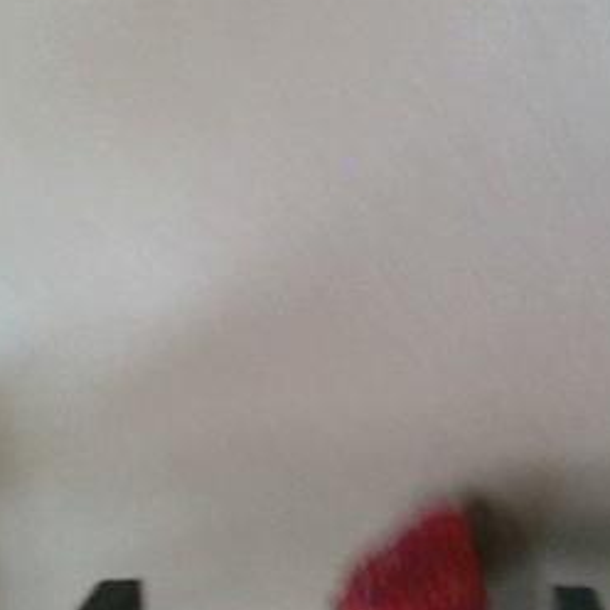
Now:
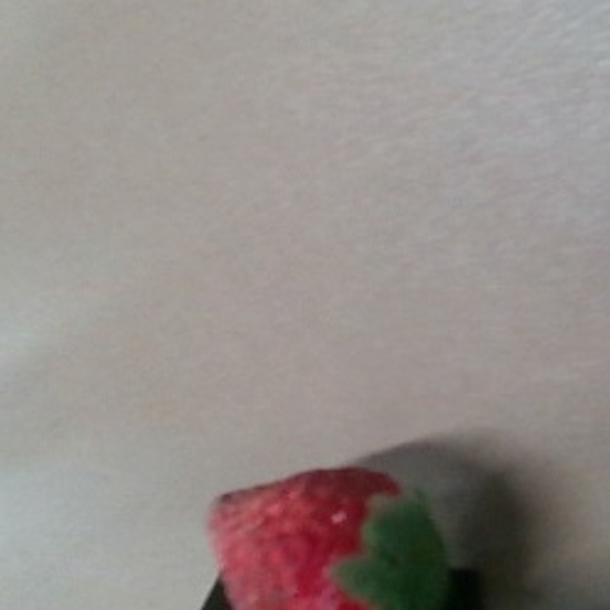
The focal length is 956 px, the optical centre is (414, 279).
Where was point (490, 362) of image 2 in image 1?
[539, 452]
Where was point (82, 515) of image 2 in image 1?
[188, 543]
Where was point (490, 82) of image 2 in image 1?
[547, 248]
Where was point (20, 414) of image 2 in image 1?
[137, 458]
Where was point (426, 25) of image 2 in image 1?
[499, 200]
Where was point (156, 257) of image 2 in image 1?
[266, 346]
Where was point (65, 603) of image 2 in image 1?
out of view
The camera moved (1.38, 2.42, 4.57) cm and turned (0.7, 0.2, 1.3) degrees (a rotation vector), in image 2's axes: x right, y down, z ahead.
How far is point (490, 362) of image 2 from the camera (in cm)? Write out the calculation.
Same point in image 1: (539, 452)
Lens distortion: small
With the camera's turn undone = (539, 452) rotated by (-0.7, -0.2, -1.3) degrees = (540, 461)
Disparity in y = 461 - 362 = 99 px
Pixels from centre = 461 - 279 = 182 px
Depth = (focal length * move down - pixels from centre * move ahead) / disparity = (956 * 2.42 - 182 * 4.57) / 99 = (2313.52 - 831.74) / 99 = 1481.78 / 99 = 15.0 cm
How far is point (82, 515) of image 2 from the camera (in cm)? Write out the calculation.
Same point in image 1: (188, 543)
Lens distortion: small
With the camera's turn undone = (188, 543) rotated by (-0.7, -0.2, -1.3) degrees = (190, 561)
Disparity in x = 190 - 82 = 108 px
Pixels from centre = 190 - 414 = -224 px
Depth = (focal length * move right - pixels from centre * move ahead) / disparity = (956 * 1.38 - (-224) * 4.57) / 108 = (1319.28 - (-1023.68)) / 108 = 2342.96 / 108 = 21.7 cm
